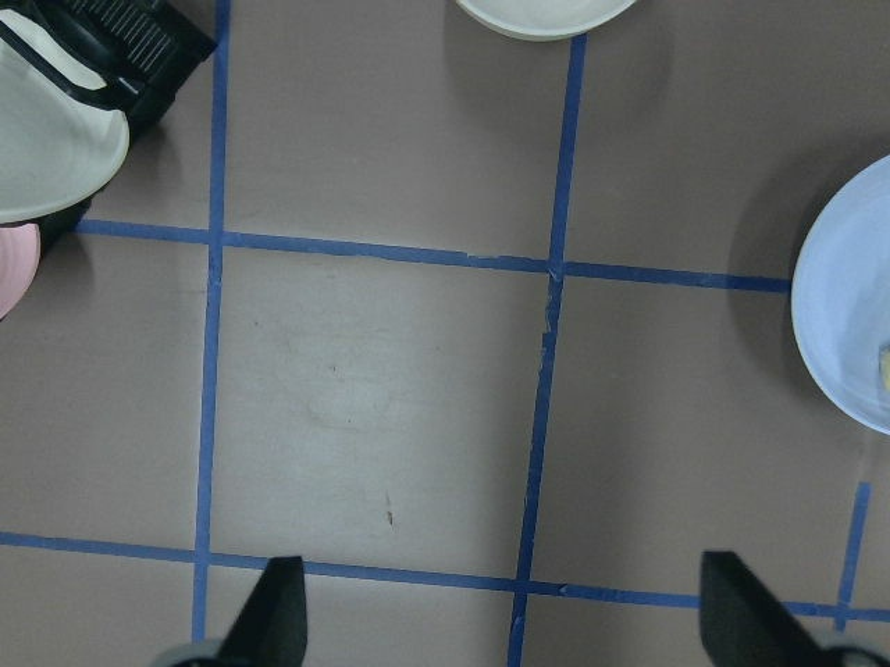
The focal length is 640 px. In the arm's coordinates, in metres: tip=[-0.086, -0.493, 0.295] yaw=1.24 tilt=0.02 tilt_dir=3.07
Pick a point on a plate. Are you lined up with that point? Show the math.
Plate: pixel (842, 271)
Spot straight below the gripper: (472, 377)
Gap right in the picture ~ 0.258 m
Gap up in the picture ~ 0.070 m
Picture right, in the arm's axes = (cos(yaw), sin(yaw)) = (cos(1.24), sin(1.24)) = (0.325, 0.946)
Picture up, in the arm's axes = (-sin(yaw), cos(yaw)) = (-0.946, 0.325)
Move = gap right * picture right + gap up * picture up = 0.258 * (0.325, 0.946) + 0.070 * (-0.946, 0.325) = (0.018, 0.267) m
Goal = tip + move = (-0.086, -0.493) + (0.018, 0.267) = (-0.068, -0.226) m
Distance to move = sqrt(0.018**2 + 0.267**2) = 0.268 m
Lined up (within 0.02 m)? 0.268 >= 0.02, so no
